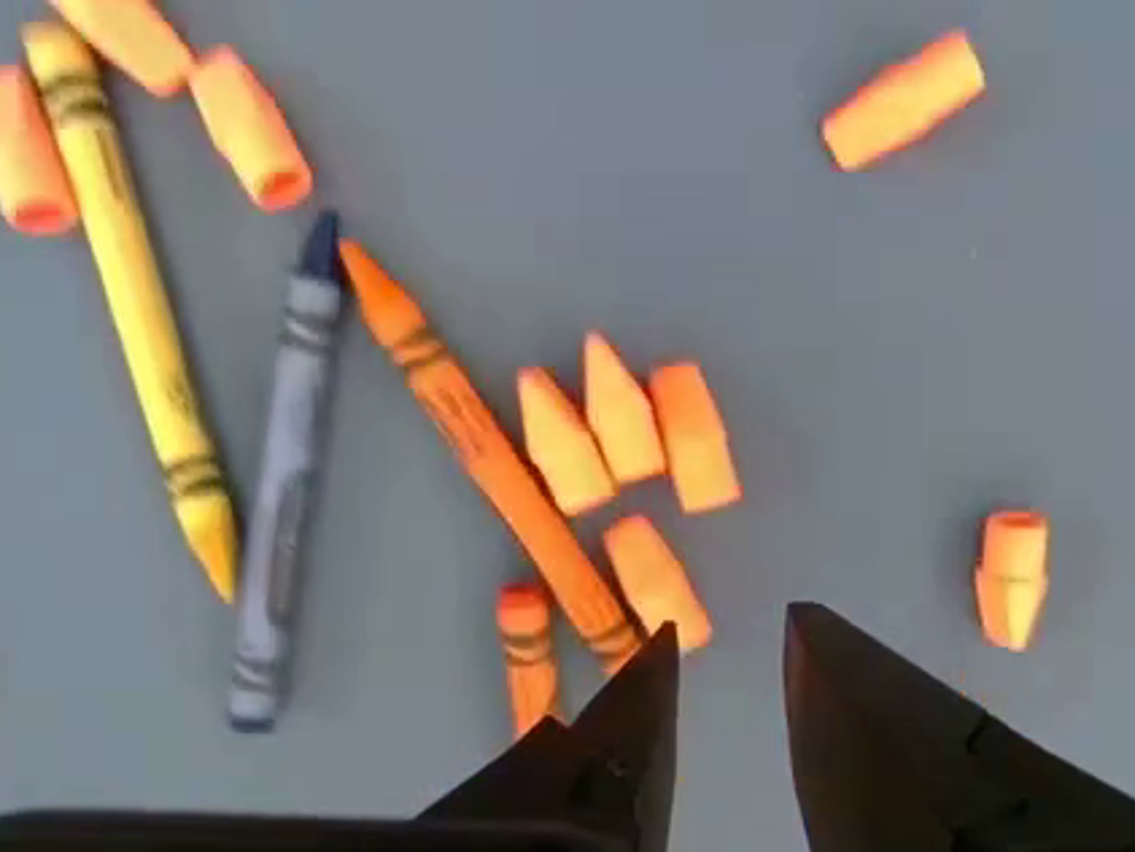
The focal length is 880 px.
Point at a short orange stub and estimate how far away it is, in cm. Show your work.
Pixel: (923, 90)
Endpoints: (884, 69), (921, 135)
Size in pixels = √((921 − 884)² + (135 − 69)²) = 76 px
Real size ≈ 1.2 cm
Depth = focal length × real size ÷ size in pixels = 880 × 1.2 ÷ 76 = 13.9 cm
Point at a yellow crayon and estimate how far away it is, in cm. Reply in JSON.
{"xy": [60, 57], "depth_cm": 13.1}
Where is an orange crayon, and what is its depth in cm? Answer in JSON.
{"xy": [443, 389], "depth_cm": 14.5}
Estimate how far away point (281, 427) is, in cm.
14.5
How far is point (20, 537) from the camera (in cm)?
15.2
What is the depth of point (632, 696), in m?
0.080
